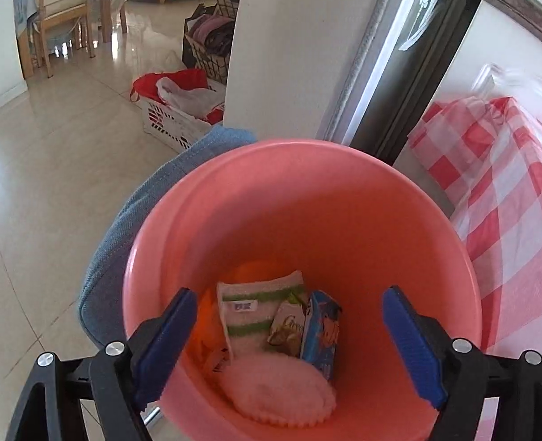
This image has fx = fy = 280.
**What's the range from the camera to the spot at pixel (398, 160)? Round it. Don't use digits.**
fifty-eight centimetres

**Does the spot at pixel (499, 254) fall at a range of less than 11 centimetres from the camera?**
no

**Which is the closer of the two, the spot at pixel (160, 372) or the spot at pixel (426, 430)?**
the spot at pixel (160, 372)

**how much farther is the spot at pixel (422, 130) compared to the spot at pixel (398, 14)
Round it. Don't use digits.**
thirty-one centimetres

